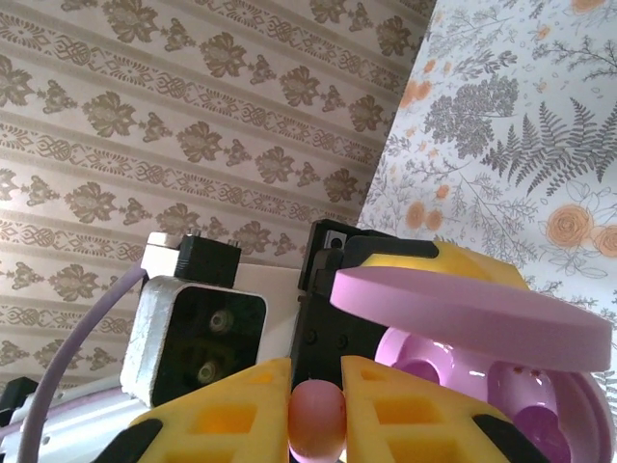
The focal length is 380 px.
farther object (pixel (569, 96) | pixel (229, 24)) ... pixel (229, 24)
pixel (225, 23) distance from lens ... 57.9 cm
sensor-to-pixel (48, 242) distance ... 58.9 cm
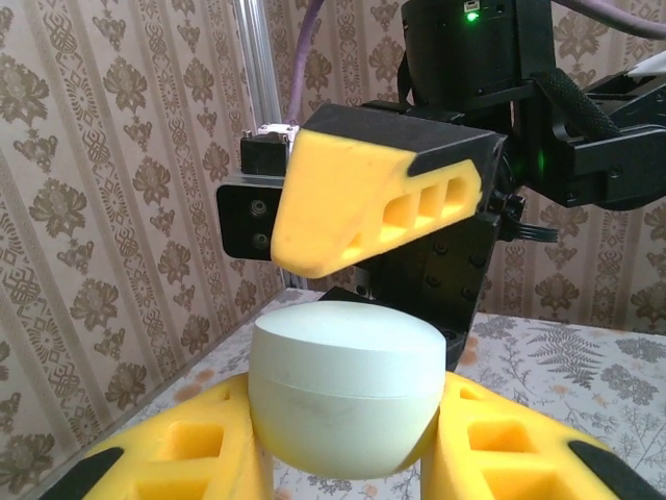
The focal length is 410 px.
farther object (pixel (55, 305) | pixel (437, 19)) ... pixel (55, 305)
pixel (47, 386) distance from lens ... 49.8 cm
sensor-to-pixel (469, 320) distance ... 16.7 cm
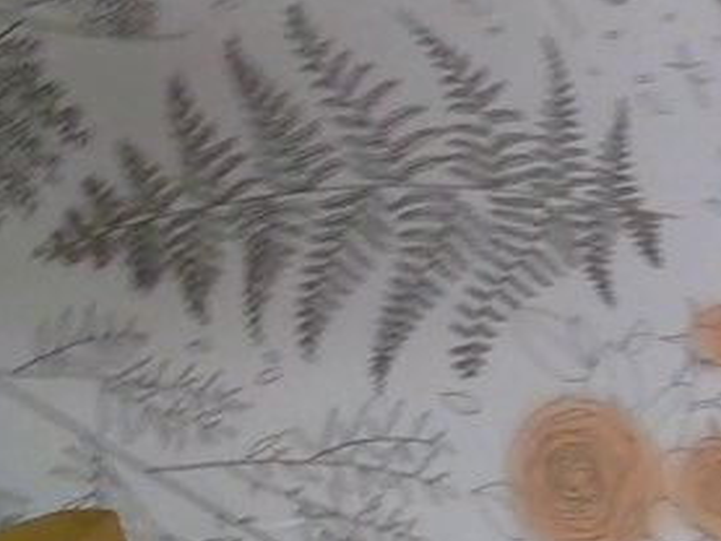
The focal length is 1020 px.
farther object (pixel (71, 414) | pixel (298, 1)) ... pixel (298, 1)
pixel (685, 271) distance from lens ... 27.3 cm
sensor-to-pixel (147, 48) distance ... 25.1 cm
